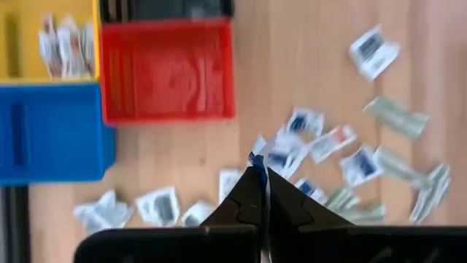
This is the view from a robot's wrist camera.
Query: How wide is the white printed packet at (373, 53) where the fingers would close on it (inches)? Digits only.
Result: 1.9
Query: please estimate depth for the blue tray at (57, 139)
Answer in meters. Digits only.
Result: 0.323
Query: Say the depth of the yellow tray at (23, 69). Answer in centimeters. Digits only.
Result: 31.8
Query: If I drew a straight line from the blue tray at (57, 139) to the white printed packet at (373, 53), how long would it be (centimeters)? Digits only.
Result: 44.3
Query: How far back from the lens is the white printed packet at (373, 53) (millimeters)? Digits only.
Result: 308
